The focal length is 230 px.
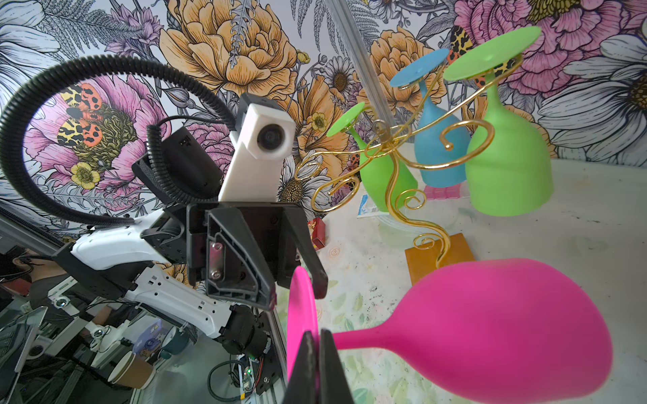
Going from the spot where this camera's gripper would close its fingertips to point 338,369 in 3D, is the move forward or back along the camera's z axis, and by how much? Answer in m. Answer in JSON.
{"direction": "back", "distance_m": 0.024}

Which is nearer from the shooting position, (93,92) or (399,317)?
(399,317)

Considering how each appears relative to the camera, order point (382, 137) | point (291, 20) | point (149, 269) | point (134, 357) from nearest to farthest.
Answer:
1. point (382, 137)
2. point (149, 269)
3. point (291, 20)
4. point (134, 357)

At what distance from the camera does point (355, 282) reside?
55.9cm

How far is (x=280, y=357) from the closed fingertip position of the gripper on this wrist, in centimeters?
53.5

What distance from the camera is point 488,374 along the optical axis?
0.365 feet

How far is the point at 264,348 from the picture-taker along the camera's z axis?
563 millimetres

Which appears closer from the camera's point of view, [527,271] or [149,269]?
[527,271]

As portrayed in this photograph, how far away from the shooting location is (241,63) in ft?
2.118

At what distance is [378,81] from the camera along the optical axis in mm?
785

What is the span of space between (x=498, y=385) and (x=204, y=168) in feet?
0.897

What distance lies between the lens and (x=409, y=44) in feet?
1.966

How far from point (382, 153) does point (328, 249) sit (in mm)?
463

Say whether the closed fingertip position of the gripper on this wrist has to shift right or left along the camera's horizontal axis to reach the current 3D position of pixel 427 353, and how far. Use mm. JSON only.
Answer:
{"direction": "right", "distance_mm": 58}

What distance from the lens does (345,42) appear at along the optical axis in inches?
28.74

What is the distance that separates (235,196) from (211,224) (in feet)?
0.137

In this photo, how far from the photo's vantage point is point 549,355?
11.0cm

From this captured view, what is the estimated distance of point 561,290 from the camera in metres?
0.125

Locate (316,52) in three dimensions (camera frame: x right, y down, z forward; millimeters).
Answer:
(-2, -467, 713)

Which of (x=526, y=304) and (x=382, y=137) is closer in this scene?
(x=526, y=304)

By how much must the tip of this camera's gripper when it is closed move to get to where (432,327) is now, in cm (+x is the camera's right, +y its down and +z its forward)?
(6.1, 0.7, 2.5)

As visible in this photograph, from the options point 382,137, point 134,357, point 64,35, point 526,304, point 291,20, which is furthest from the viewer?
point 134,357

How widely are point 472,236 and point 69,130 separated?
954 mm

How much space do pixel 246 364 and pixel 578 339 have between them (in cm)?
59.3

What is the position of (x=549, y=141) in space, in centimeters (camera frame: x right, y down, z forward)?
(50.1, -14.1, 48.8)

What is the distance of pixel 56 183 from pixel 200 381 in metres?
0.612

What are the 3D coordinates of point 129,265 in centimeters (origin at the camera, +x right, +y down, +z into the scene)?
(-31.2, 8.4, 37.6)
